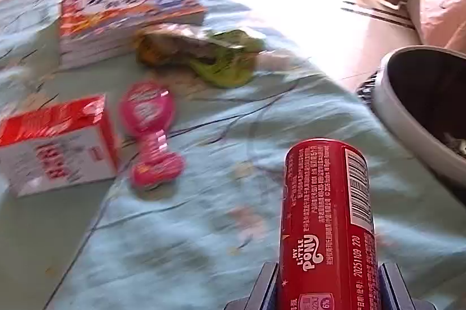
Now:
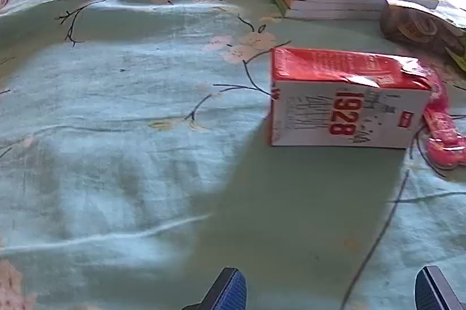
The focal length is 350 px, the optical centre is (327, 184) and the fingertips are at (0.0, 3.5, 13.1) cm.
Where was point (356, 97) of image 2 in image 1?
[50, 146]
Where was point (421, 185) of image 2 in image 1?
[116, 210]
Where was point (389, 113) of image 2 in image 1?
[81, 152]
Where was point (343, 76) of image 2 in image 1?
[36, 132]
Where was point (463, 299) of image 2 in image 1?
out of view
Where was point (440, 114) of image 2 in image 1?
[153, 135]
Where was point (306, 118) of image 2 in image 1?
[28, 171]
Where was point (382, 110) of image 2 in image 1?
[75, 151]
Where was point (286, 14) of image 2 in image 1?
[61, 67]
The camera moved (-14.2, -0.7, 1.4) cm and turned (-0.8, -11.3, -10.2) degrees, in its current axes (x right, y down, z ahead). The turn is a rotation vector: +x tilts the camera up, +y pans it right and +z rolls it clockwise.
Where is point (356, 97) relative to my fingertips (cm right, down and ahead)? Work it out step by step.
In image 1: (50, 146)
Lens distortion: too large to triangulate
Depth ≈ 17.6 cm
Right of the camera = (x − centre x) × depth / focal length = (356 − 327) × 17.6 / 350 = 1.5 cm
Down from the camera = (y − centre y) × depth / focal length = (97 − 184) × 17.6 / 350 = -4.4 cm
From the fingertips = (right, down, depth) − fingertips = (1.5, -4.4, 17.6) − (0.0, 3.5, 13.1) = (1.5, -7.9, 4.5) cm
Between the fingers? no
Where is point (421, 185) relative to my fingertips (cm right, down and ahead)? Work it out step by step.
In image 1: (116, 210)
Lens distortion: too large to triangulate
Depth ≈ 19.3 cm
Right of the camera = (x − centre x) × depth / focal length = (421 − 327) × 19.3 / 350 = 5.2 cm
Down from the camera = (y − centre y) × depth / focal length = (185 − 184) × 19.3 / 350 = 0.1 cm
From the fingertips = (right, down, depth) − fingertips = (5.2, 0.1, 19.3) − (0.0, 3.5, 13.1) = (5.2, -3.4, 6.2) cm
Between the fingers? no
